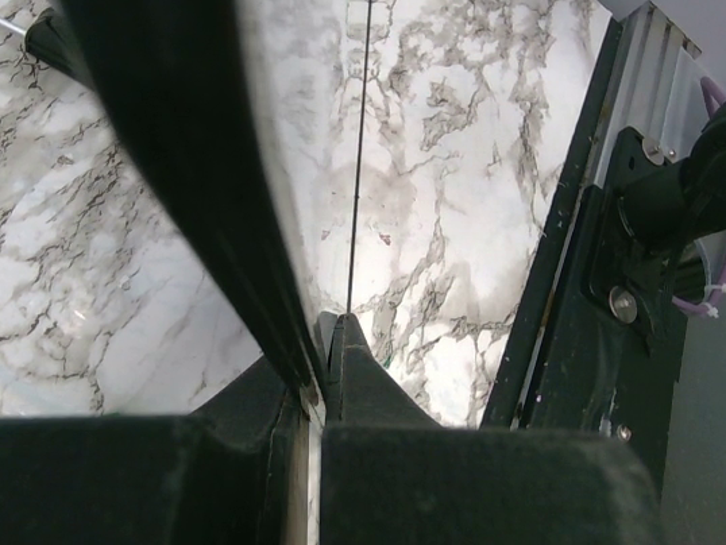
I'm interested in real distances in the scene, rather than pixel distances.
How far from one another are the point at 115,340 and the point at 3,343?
4.5 centimetres

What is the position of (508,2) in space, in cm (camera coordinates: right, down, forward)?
(13.3, -24.7, 47.8)

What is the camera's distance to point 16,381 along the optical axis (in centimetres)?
22.0

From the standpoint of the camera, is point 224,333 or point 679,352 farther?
point 679,352

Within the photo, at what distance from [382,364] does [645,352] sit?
0.237 m

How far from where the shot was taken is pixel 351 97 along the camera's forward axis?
1.155ft

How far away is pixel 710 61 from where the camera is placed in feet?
2.037

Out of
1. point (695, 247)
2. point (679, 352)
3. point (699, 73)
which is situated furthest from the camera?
point (699, 73)

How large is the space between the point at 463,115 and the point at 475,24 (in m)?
0.101

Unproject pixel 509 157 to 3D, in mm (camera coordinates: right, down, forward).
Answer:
(114, -90, 414)

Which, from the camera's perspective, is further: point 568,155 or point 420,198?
point 568,155

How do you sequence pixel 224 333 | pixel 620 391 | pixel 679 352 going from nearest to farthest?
pixel 224 333
pixel 620 391
pixel 679 352

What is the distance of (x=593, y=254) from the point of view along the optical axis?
16.59 inches

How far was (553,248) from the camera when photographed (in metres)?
0.413

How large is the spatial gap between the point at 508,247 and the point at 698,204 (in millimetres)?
139

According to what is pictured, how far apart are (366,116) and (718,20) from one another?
0.485 metres

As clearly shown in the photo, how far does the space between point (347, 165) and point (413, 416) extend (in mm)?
270

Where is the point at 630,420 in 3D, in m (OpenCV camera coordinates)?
(0.193, 0.107, 0.388)

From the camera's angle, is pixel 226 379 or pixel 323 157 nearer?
pixel 226 379

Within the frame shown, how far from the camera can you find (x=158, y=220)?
26.9 cm

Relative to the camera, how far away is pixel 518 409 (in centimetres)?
35.5

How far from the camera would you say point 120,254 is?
10.02 inches

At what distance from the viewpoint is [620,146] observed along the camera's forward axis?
48.3cm
